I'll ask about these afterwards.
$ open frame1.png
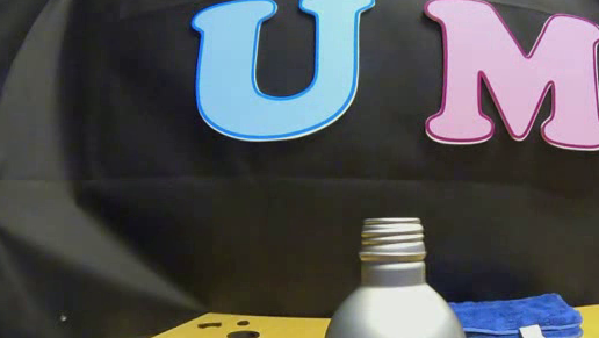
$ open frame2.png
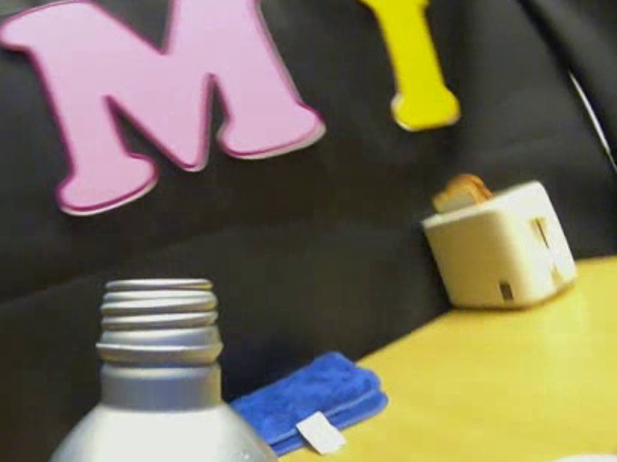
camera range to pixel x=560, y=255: 28.3 inches
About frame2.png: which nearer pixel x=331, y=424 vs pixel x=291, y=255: pixel x=331, y=424
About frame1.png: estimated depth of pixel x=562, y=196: 22.1 inches
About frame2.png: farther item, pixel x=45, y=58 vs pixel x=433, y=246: pixel x=433, y=246
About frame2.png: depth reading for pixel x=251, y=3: 25.7 inches
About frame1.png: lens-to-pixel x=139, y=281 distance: 27.0 inches
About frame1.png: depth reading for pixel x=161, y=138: 26.9 inches
